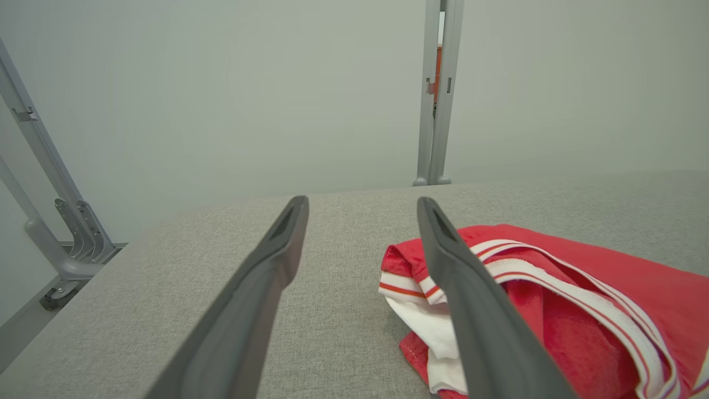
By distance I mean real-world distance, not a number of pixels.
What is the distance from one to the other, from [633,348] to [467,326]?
0.148 metres

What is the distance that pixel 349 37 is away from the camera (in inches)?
23.18

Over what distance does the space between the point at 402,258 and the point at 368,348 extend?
3.01 inches

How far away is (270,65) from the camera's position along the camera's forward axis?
61.0cm

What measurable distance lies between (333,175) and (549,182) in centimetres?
48.8

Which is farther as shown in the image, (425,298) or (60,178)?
(60,178)

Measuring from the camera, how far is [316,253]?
1.009 feet

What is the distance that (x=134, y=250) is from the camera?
14.02 inches

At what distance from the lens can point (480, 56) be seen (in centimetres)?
61.3

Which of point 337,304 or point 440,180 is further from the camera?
point 440,180

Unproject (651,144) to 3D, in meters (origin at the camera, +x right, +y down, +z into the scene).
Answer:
(0.839, -0.132, 0.726)

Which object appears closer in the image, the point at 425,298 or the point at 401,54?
the point at 425,298

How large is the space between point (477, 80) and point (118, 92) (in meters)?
0.853

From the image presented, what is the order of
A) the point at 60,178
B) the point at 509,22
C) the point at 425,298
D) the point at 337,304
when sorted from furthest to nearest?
the point at 60,178
the point at 509,22
the point at 337,304
the point at 425,298

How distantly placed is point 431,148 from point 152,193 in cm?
78.5

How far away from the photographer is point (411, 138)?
0.701 meters

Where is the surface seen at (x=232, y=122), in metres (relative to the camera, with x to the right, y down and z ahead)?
(-0.302, -0.171, 0.671)

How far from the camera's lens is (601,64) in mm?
624

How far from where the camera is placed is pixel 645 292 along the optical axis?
0.187 m

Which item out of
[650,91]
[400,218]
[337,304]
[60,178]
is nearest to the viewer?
[337,304]

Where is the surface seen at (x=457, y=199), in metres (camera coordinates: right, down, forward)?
(0.152, 0.012, 0.399)

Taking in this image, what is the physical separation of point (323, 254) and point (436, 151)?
520 mm

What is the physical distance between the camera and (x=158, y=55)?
591 millimetres
